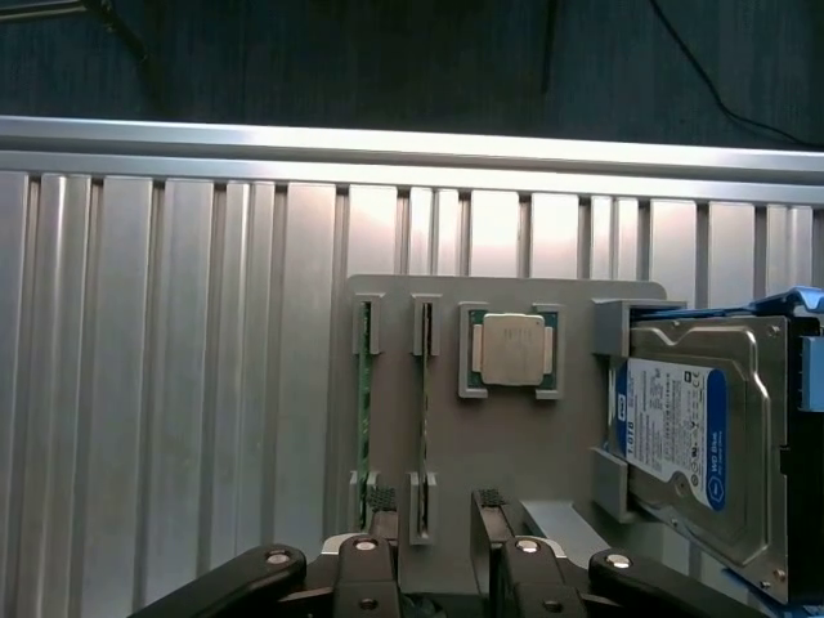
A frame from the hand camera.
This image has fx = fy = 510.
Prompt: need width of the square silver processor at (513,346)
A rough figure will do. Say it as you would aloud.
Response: thirty-eight millimetres

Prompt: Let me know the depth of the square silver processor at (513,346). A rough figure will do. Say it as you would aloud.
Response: three hundred seven millimetres

